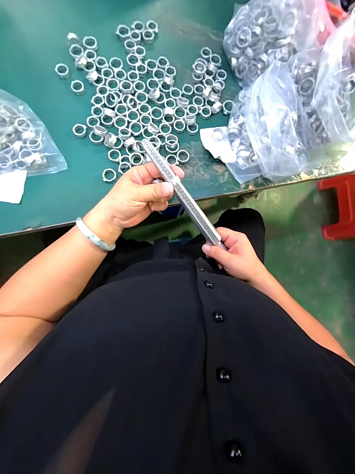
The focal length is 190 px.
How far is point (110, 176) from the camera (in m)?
0.309
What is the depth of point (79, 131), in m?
0.314
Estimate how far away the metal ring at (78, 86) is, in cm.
32.3
